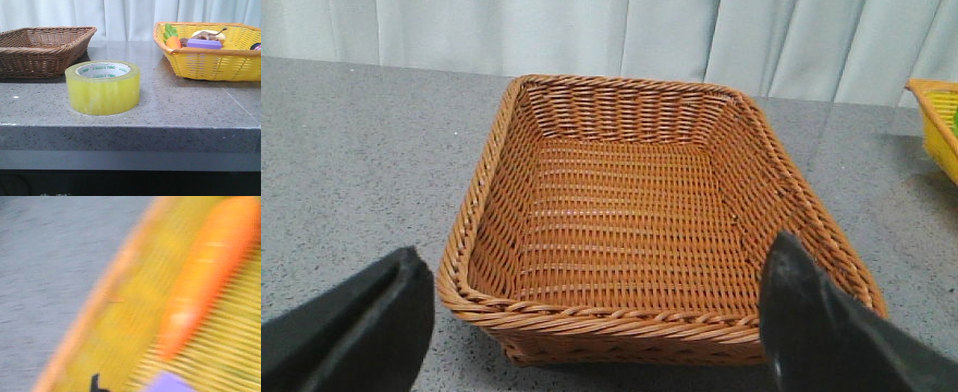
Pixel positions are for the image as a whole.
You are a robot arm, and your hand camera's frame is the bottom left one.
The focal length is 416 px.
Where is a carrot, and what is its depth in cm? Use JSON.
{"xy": [209, 278], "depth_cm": 31.7}
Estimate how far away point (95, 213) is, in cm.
39.8
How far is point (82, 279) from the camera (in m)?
0.366
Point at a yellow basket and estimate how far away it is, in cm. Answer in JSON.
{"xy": [91, 321], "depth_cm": 27.9}
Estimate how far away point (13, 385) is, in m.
0.329
